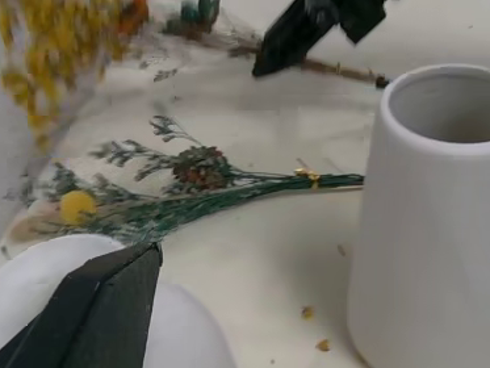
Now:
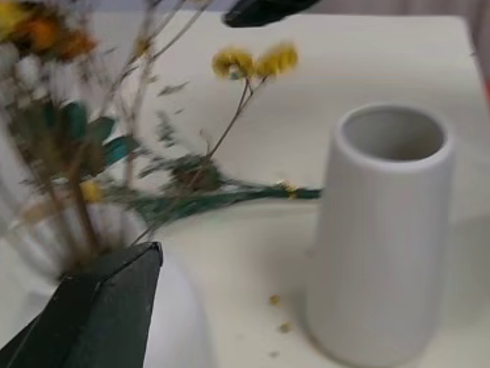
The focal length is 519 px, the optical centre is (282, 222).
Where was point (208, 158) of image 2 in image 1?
[215, 149]
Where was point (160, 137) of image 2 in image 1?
[158, 130]
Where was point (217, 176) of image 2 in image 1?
[227, 169]
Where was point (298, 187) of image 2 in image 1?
[322, 174]
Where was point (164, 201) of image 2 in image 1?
[169, 205]
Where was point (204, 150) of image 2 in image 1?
[209, 141]
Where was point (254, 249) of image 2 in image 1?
[277, 252]
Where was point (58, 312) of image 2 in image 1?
on the gripper
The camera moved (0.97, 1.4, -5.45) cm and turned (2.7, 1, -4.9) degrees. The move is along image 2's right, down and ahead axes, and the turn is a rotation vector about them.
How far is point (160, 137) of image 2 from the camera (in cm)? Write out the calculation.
In image 1: (158, 130)
Lens distortion: small
Corrected for the turn = (158, 130) rotated by (-2.7, -1, 4.9) degrees = (157, 144)
Disparity in y = 144 - 137 = 7 px, too small to triangulate
Estimated depth ≈ 47.7 cm
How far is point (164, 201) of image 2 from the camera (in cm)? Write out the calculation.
In image 1: (169, 205)
Lens distortion: small
Corrected for the turn = (169, 205) rotated by (-2.7, -1, 4.9) degrees = (160, 219)
Disparity in y = 219 - 201 = 18 px
Pixels from centre = 219 - 222 = -3 px
Depth = (focal length · move down - pixels from centre · move ahead) / disparity = (519 · 1.4 - (-3) · (-5.45)) / 18 = (726.6 - 16.35) / 18 = 710.25 / 18 = 39.5 cm
